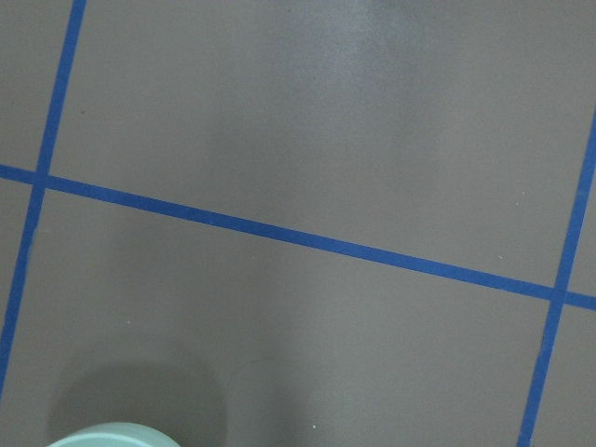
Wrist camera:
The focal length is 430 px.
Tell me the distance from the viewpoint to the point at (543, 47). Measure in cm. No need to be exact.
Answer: 33 cm
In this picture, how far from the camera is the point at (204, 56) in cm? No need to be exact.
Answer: 33 cm
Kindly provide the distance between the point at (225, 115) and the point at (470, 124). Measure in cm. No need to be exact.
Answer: 19 cm
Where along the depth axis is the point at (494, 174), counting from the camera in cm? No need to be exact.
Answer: 33 cm
